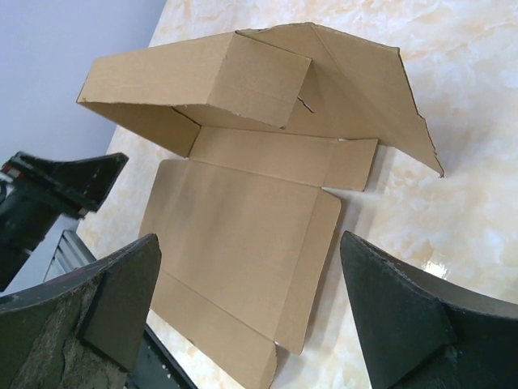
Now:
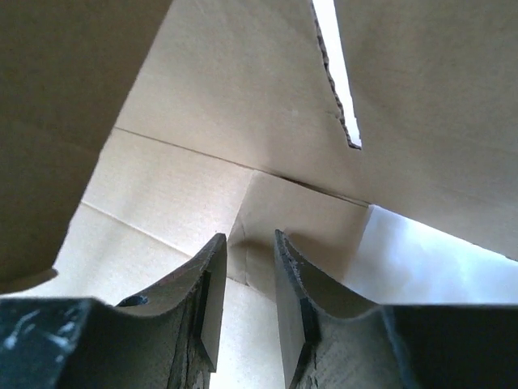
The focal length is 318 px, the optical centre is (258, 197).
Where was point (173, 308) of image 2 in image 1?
on the gripper
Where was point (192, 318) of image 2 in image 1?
on the gripper
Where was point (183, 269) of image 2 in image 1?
on the gripper
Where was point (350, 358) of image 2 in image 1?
on the gripper
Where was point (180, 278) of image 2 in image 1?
on the gripper
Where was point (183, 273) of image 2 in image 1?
on the gripper
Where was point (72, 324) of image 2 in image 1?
on the gripper
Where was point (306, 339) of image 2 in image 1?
on the gripper
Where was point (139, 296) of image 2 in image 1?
on the gripper
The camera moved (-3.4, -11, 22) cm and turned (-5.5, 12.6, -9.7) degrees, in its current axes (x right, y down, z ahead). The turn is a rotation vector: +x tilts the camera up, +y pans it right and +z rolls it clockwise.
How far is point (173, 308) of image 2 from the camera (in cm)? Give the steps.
In image 1: it moves with the camera, so can't triangulate
Depth ≈ 6.5 cm
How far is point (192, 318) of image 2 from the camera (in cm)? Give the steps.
In image 1: it moves with the camera, so can't triangulate
Depth ≈ 6.3 cm
